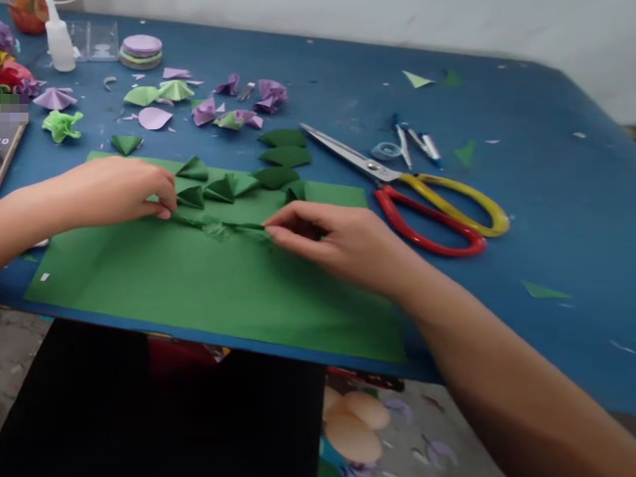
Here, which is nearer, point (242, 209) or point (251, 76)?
point (242, 209)

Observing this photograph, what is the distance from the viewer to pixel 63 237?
0.22m

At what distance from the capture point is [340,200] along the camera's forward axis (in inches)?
14.97

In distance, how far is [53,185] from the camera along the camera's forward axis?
0.505ft

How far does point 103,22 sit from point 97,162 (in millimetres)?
419

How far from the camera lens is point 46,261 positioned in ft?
0.67

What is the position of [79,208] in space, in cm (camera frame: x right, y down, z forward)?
(-13.6, -2.0, 16.1)

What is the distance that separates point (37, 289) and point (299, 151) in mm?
326

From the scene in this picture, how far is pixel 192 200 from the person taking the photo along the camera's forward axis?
292 millimetres

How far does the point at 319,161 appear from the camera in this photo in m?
0.39

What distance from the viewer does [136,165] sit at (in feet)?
0.65

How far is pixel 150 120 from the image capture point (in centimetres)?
30.9

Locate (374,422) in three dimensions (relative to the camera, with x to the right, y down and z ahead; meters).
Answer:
(0.102, 0.598, 1.068)

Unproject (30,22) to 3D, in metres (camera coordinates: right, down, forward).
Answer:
(-0.343, -0.396, 0.263)

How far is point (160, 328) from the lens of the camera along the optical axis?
0.766ft

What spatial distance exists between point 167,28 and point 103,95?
0.758 ft

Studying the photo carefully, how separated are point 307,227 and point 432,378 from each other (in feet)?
0.53

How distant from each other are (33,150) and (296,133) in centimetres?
30.4

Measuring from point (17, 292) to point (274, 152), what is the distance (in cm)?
31.7
